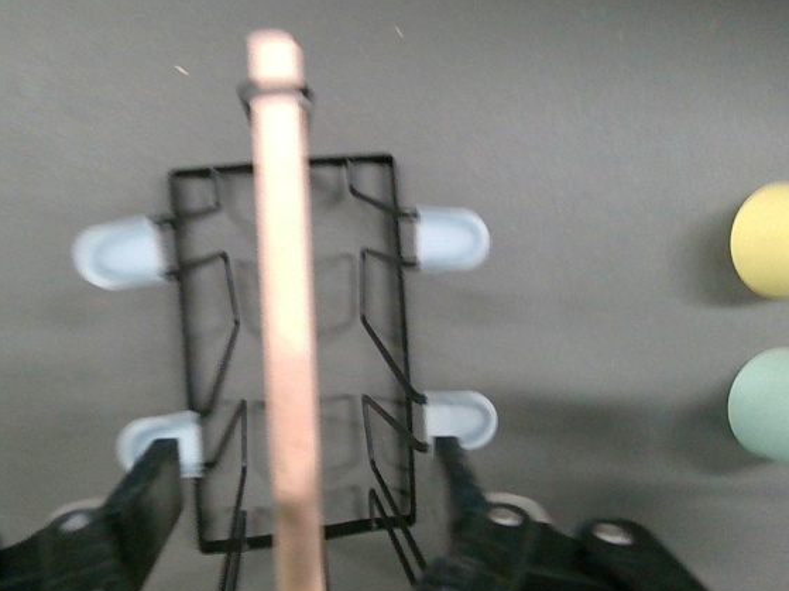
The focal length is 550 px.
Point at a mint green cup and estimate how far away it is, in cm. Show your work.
Position in the image: (758, 395)
Opposite edges: (758, 354), (758, 454)
Span in the image = 454 - 354 = 100 px
Physical span ~ 6.4 cm
Depth = focal length * physical span / span in the image = 550 * 6.4 / 100 = 35.2 cm
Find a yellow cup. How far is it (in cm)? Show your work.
Position in the image: (758, 241)
Opposite edges: (760, 189), (760, 294)
Span in the image = 294 - 189 = 105 px
Physical span ~ 6.7 cm
Depth = focal length * physical span / span in the image = 550 * 6.7 / 105 = 35.1 cm
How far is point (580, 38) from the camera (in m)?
0.342
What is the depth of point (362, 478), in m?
0.342
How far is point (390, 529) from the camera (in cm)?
34.2
